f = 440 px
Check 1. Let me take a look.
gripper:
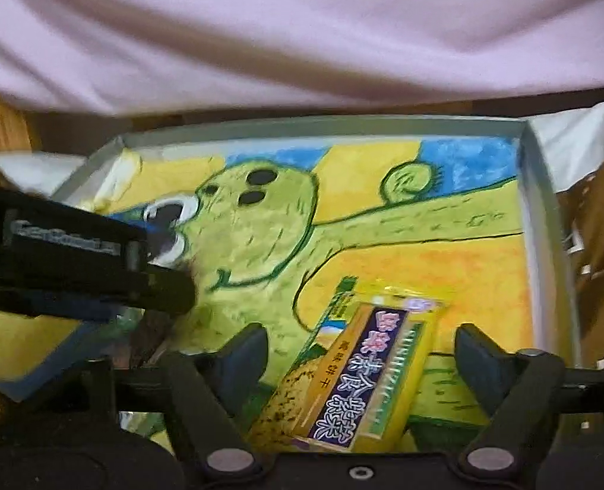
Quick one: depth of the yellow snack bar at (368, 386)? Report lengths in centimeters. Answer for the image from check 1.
The range from the camera to the yellow snack bar at (368, 386) is 15.8 centimetres.
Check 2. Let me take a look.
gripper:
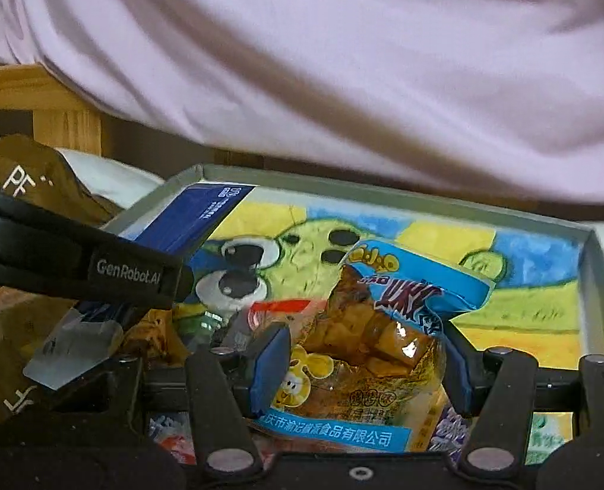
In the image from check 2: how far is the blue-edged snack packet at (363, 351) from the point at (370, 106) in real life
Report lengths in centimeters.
The distance from the point at (370, 106) to the blue-edged snack packet at (363, 351) is 23.5 centimetres.
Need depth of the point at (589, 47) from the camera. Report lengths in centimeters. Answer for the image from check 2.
The estimated depth of the point at (589, 47) from the camera is 30.1 centimetres.
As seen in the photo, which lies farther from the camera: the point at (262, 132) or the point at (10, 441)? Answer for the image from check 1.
Comparing how far the point at (262, 132) and the point at (10, 441) are from the camera, the farther is the point at (262, 132).
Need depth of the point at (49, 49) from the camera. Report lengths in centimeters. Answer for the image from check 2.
The range from the camera to the point at (49, 49) is 40.6 centimetres.
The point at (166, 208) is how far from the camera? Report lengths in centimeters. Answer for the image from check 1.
The depth of the point at (166, 208) is 32.6 centimetres.
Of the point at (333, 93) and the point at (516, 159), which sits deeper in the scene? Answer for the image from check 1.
Of the point at (333, 93) and the point at (516, 159), the one sitting further away is the point at (333, 93).
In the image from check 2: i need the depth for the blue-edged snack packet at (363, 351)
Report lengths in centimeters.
The blue-edged snack packet at (363, 351) has a depth from the camera of 13.7 centimetres.
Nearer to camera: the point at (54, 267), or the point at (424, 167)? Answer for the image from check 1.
Weighing the point at (54, 267) against the point at (424, 167) for camera distance, the nearer is the point at (54, 267).
